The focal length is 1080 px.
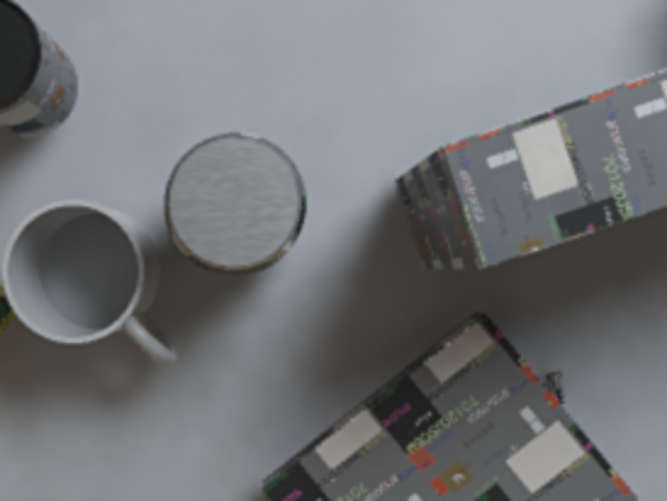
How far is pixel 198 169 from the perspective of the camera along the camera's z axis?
22.03 inches

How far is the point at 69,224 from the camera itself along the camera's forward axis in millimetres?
695

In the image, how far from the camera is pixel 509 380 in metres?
0.681

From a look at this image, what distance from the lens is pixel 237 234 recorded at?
56.0 centimetres

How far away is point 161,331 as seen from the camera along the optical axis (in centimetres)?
67.6

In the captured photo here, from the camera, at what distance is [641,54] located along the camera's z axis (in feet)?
2.367

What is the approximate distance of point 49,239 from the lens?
2.277ft

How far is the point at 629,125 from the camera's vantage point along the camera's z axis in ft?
1.712
